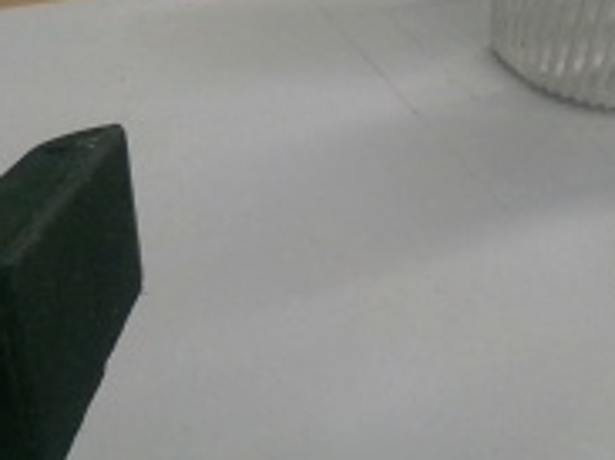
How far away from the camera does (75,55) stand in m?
0.335

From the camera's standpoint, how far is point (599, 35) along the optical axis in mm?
288

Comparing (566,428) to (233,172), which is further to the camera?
(233,172)

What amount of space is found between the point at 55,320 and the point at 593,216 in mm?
225

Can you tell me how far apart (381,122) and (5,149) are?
0.485ft

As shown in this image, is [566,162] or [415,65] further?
[415,65]

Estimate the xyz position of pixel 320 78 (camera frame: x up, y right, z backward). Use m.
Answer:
(0.068, 0.007, -0.327)

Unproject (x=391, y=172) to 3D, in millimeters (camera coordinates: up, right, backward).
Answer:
(22, 33, -279)

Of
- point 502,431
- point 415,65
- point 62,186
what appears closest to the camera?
point 62,186

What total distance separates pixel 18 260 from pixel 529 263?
0.199m

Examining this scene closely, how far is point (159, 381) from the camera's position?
0.208 meters

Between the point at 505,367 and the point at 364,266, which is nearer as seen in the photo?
the point at 505,367

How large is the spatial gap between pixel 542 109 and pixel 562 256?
9.2 cm

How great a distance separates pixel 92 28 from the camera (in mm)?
354

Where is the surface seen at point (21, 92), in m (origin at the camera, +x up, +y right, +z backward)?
(0.058, -0.119, -0.313)

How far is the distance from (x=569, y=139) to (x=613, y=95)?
0.029m

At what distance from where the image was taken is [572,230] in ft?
0.847

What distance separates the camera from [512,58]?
32.5 cm

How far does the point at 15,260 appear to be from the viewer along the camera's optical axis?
7.5 centimetres

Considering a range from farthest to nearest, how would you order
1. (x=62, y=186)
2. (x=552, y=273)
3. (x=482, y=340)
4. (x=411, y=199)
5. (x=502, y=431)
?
(x=411, y=199) → (x=552, y=273) → (x=482, y=340) → (x=502, y=431) → (x=62, y=186)

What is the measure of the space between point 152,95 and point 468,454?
0.200m

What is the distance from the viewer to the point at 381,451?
7.61 inches

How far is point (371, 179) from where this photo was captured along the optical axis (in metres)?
0.276
